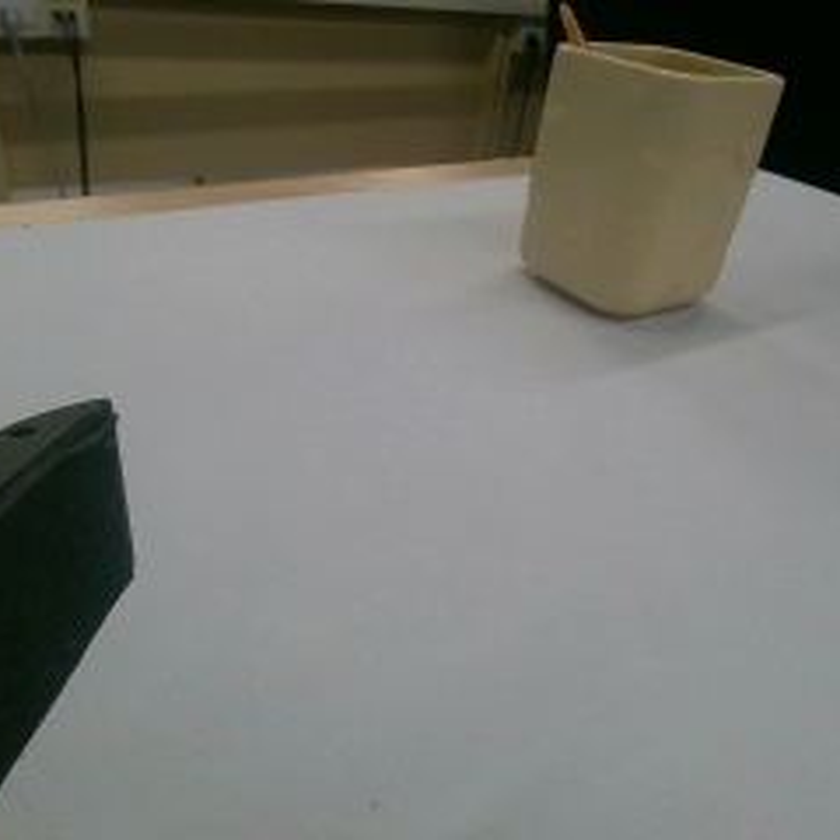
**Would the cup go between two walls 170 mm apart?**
yes

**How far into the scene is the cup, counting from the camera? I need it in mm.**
approx. 315 mm

